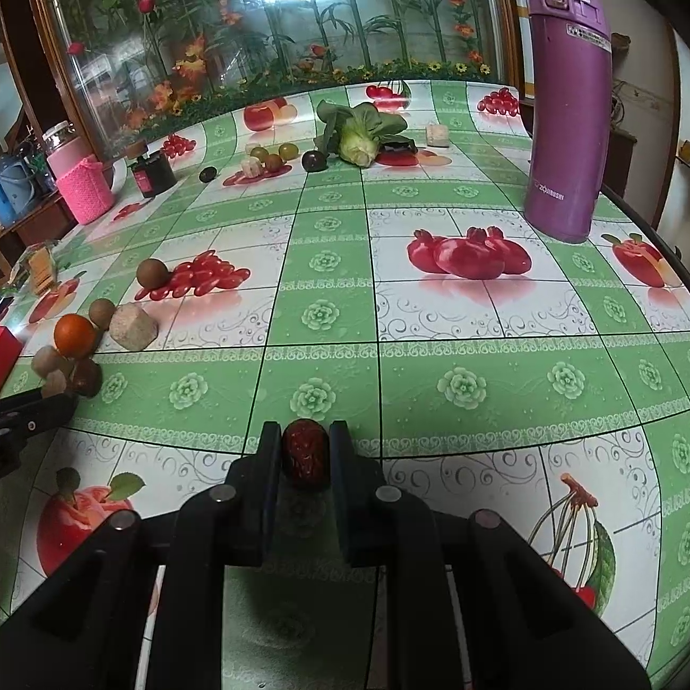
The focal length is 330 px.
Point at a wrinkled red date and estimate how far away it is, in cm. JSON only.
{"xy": [304, 460], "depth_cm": 11.1}
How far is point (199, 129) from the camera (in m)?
0.46
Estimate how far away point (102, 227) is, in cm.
38.9
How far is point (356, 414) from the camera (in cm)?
13.6
